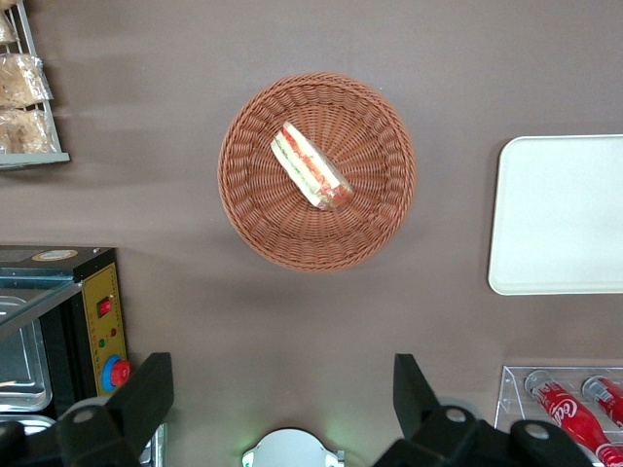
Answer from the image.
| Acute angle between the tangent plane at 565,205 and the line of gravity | 90° |
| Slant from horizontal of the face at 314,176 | 41° |
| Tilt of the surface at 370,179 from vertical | 87° |
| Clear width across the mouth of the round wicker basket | 27.3 cm |
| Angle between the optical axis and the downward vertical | 14° |
